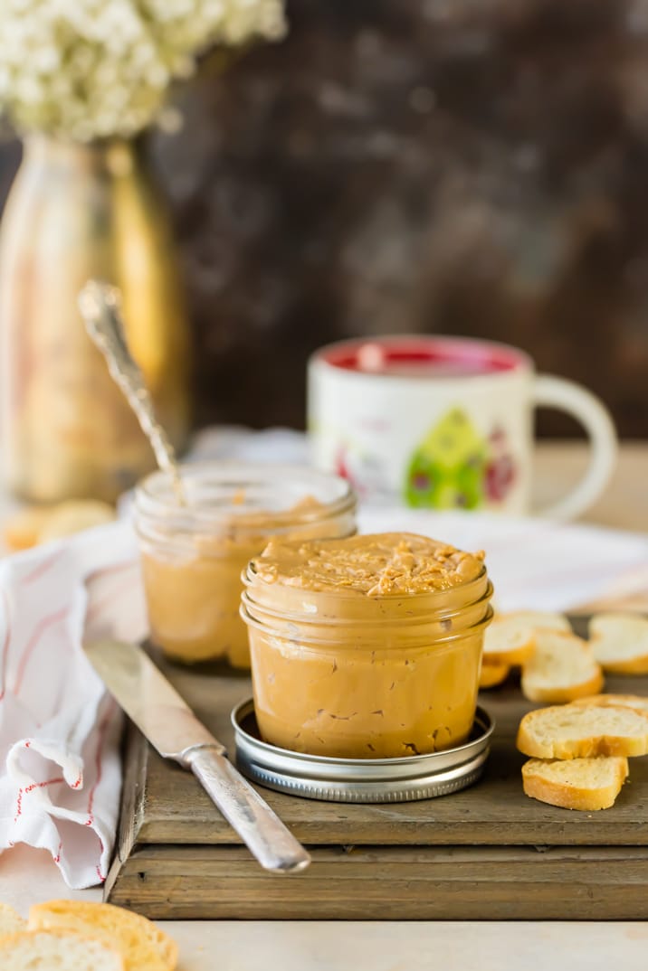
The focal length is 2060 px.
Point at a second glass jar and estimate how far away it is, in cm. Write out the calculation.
Location: (224, 546)
Endpoints: (148, 621), (302, 468)
Size in pixels = √((302 - 148)² + (621 - 468)²) = 217 px
Actual size ≈ 7.2 cm
Depth = focal length · actual size / size in pixels = 2060 · 7.2 / 217 = 68.4 cm
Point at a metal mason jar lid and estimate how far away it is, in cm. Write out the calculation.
Location: (359, 769)
Endpoints: (237, 763), (481, 771)
Size in pixels = √((481 - 237)² + (771 - 763)²) = 244 px
Actual size ≈ 6.9 cm
Depth = focal length · actual size / size in pixels = 2060 · 6.9 / 244 = 58.3 cm
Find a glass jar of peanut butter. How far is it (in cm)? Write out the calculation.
Location: (366, 644)
Endpoints: (251, 652), (481, 636)
Size in pixels = √((481 - 251)² + (652 - 636)²) = 231 px
Actual size ≈ 6.6 cm
Depth = focal length · actual size / size in pixels = 2060 · 6.6 / 231 = 58.9 cm
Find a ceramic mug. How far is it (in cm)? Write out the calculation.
Location: (445, 423)
Endpoints: (308, 397), (614, 453)
Size in pixels = √((614 - 308)² + (453 - 397)²) = 311 px
Actual size ≈ 13.3 cm
Depth = focal length · actual size / size in pixels = 2060 · 13.3 / 311 = 88.1 cm
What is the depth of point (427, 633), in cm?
57.8
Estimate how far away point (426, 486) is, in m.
0.879
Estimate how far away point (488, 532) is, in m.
0.825
